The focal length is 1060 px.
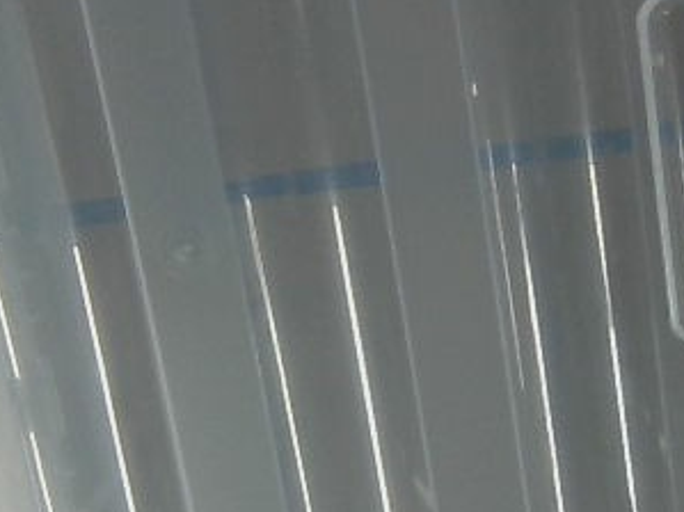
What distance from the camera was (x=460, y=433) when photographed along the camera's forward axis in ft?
1.475

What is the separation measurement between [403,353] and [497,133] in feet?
0.324

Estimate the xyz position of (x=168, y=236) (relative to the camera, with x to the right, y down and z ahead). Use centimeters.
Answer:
(-7.0, -0.7, 44.3)

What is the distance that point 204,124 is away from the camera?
43.7cm

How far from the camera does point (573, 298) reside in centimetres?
44.0

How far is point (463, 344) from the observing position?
44.4cm

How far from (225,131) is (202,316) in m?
0.076

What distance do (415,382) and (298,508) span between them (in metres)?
0.075

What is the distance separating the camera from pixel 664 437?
44.6 centimetres

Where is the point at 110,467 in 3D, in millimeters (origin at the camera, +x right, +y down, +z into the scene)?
(-97, 89, 456)

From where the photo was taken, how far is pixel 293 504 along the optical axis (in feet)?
1.496

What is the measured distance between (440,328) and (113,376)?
0.137 m

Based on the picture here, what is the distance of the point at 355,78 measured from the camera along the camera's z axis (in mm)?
433

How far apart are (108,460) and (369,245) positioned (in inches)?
5.60

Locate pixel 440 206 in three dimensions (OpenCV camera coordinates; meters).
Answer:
(0.040, -0.020, 0.438)

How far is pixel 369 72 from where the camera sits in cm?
43.2

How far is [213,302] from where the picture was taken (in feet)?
1.463
